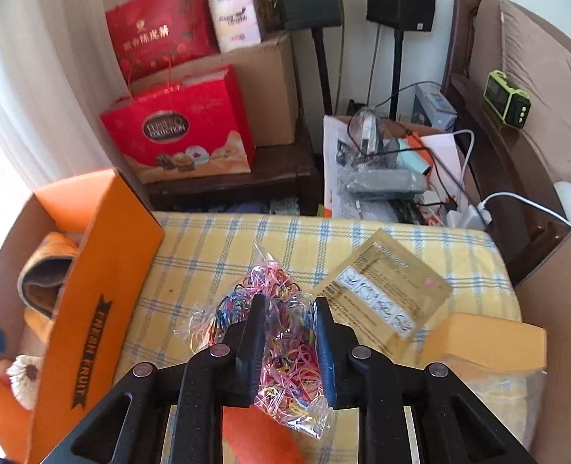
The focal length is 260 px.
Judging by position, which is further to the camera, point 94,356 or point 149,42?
point 149,42

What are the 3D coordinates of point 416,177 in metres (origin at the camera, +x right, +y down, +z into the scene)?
(0.239, -0.101, 0.417)

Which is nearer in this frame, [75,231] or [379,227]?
[379,227]

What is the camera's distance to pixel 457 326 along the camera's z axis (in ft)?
0.382

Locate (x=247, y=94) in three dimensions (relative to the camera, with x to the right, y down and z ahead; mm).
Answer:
(-86, -306, 507)

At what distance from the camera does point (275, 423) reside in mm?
132

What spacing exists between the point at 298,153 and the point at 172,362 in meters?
0.532

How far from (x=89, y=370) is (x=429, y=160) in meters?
0.669

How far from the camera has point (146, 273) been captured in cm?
22.9

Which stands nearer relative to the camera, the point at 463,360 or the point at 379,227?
the point at 463,360

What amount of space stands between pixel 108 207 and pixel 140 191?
506 millimetres

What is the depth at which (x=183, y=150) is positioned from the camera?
53.0cm

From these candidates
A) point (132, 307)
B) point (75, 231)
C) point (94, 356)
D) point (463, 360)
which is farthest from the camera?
point (75, 231)

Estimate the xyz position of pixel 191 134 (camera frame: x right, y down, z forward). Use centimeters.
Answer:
(-20.1, -20.8, 49.5)

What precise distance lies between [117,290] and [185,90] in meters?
0.394

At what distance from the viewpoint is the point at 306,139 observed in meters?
0.635

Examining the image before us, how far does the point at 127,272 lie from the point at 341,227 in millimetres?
202

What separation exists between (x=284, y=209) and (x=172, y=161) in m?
0.327

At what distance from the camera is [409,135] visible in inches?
20.14

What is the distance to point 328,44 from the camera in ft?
2.134

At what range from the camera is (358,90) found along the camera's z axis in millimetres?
774

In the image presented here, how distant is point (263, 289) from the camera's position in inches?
5.06

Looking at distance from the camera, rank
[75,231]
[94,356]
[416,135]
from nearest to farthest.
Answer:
[94,356]
[75,231]
[416,135]
